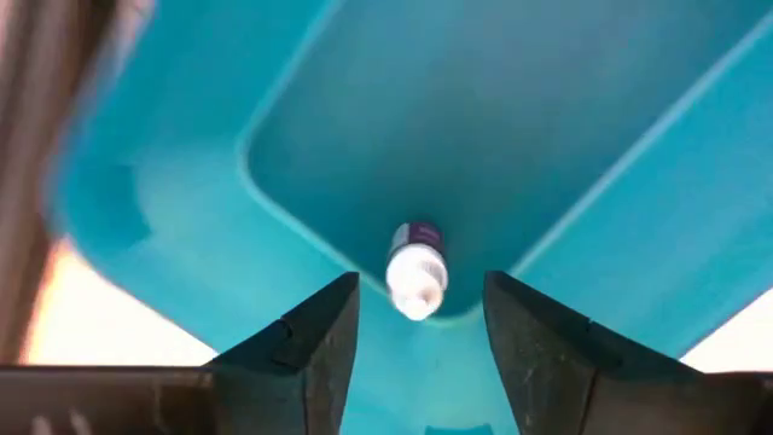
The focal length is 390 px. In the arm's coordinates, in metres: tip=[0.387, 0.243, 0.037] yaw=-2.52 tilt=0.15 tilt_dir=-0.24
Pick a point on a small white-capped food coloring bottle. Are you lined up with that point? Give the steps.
Small white-capped food coloring bottle: at (417, 272)
Spot straight below the gripper: (426, 285)
Error right in the picture ~ -0.003 m
Error up in the picture ~ 0.004 m
Picture right, in the arm's axes = (cos(yaw), sin(yaw)) = (cos(-2.52), sin(-2.52)) = (-0.813, -0.582)
Picture up, in the arm's axes = (-sin(yaw), cos(yaw)) = (0.582, -0.813)
Move = error right * picture right + error up * picture up = -0.003 * (-0.813, -0.582) + 0.004 * (0.582, -0.813) = (0.005, -0.002) m
Goal = tip + move = (0.387, 0.243) + (0.005, -0.002) = (0.392, 0.241) m
Distance to move = sqrt(0.005**2 + (-0.002)**2) = 0.005 m
Lined up (within 0.02 m)? 0.005 < 0.02, so yes
